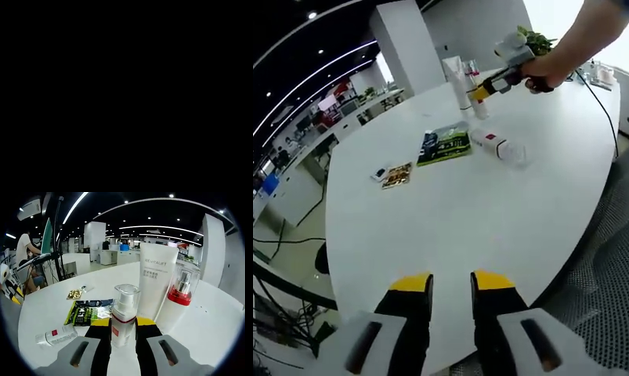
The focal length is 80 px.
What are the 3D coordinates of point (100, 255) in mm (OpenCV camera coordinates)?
(-1063, -1312, 3625)

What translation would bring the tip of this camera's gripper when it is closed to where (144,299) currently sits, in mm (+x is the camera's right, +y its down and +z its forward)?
(25, -26, 4)

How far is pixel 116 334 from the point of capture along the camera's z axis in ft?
0.35

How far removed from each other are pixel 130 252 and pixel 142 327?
2703 mm

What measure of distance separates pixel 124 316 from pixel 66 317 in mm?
201

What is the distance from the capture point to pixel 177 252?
0.09m

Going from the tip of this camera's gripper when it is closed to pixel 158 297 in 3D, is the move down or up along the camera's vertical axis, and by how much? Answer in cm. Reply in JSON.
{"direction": "up", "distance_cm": 3.3}

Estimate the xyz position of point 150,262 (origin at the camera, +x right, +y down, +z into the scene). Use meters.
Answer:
(0.040, -0.029, 0.112)

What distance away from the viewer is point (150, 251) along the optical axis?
0.11 metres

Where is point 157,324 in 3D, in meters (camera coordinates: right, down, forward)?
(0.063, 0.077, 0.125)

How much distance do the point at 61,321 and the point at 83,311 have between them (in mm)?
79

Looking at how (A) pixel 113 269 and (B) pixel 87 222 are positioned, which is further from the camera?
(B) pixel 87 222

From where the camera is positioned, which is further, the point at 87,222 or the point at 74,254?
the point at 87,222

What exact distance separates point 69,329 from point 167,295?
7.78 inches

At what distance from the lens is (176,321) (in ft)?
0.31

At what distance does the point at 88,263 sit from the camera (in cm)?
189.1

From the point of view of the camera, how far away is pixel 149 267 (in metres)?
0.11

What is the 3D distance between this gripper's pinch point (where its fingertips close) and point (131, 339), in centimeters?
7.3

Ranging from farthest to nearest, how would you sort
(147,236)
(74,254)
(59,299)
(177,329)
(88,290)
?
(147,236) > (74,254) > (88,290) > (59,299) > (177,329)

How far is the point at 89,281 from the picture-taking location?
411 mm

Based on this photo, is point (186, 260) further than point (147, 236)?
No

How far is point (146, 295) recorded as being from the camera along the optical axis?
0.419ft

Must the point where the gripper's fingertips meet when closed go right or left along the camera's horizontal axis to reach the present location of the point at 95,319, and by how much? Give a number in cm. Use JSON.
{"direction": "left", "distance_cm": 8.5}

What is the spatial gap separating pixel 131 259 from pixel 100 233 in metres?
2.99

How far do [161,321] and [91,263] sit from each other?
14.466ft

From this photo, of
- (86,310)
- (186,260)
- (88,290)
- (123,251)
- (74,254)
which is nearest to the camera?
(86,310)

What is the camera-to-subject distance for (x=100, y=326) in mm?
81
